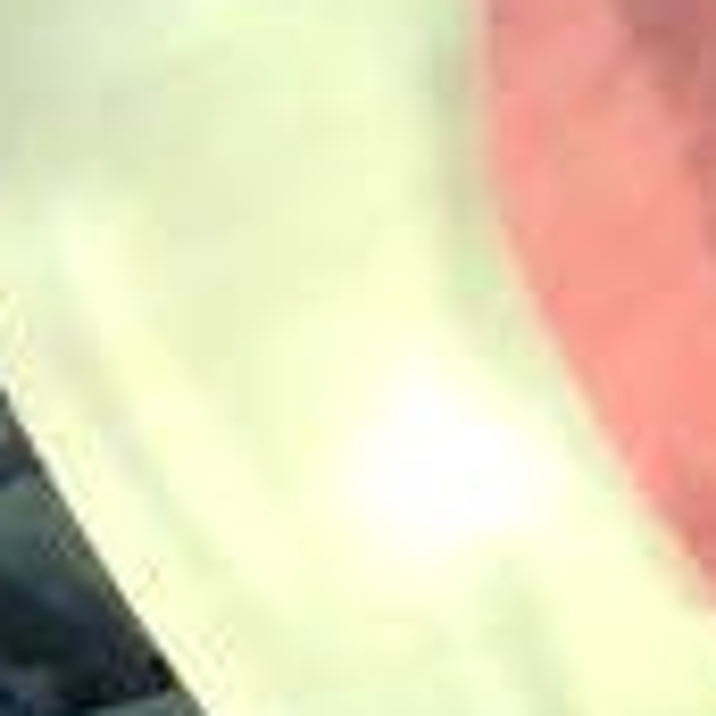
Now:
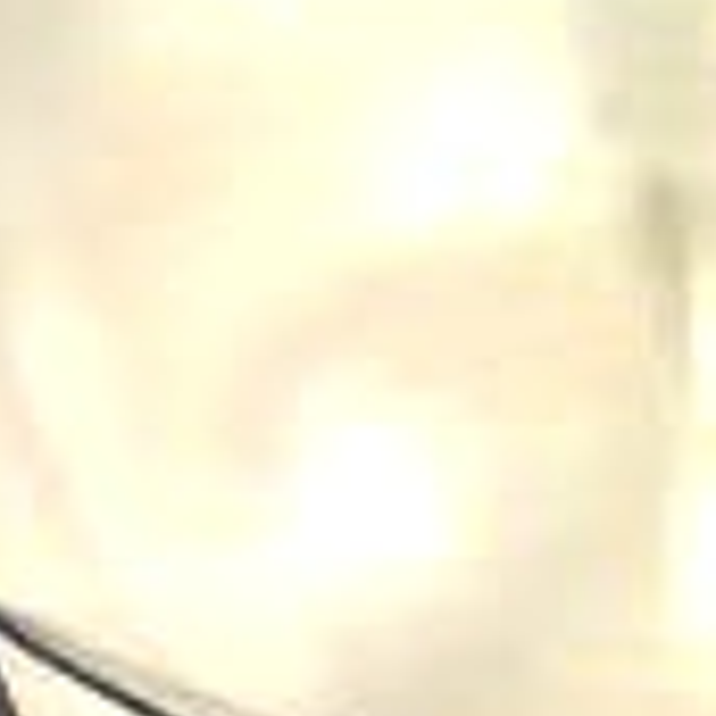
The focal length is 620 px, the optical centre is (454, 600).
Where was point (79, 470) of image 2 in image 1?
out of view
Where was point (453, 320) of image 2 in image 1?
[709, 704]
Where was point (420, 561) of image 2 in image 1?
out of view
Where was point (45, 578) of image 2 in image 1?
out of view
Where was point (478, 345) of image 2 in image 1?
out of view
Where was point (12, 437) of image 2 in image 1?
out of view
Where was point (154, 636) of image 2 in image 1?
out of view
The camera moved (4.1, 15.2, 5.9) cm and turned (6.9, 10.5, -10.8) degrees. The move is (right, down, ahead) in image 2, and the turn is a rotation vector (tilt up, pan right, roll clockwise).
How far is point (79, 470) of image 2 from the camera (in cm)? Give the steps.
In image 1: out of view, so can't triangulate
Estimated depth ≈ 18.4 cm
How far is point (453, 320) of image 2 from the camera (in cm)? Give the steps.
In image 1: (709, 704)
Lens distortion: too large to triangulate
Estimated depth ≈ 15.9 cm
